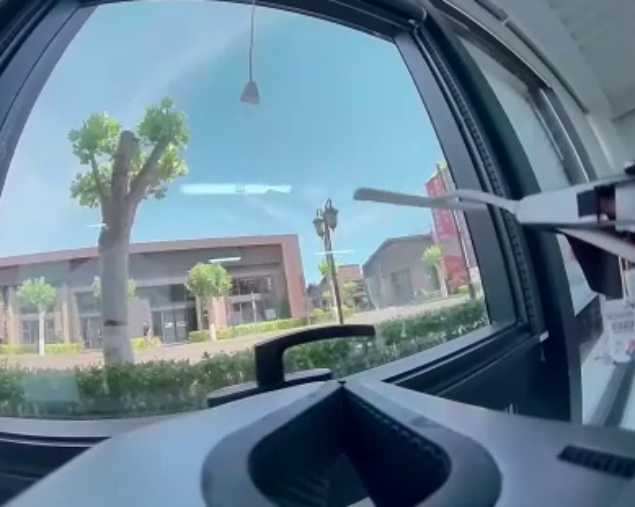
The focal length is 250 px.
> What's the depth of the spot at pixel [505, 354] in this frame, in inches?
10.6 in.
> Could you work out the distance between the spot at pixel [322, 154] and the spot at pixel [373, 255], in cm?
Roughly 18.4 cm.
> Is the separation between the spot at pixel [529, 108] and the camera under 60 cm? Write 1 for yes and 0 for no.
0
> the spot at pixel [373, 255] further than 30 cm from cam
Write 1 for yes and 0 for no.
1
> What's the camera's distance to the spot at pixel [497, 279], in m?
Roughly 0.361 m from the viewpoint.
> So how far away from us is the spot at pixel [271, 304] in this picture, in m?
Roughly 0.306 m.
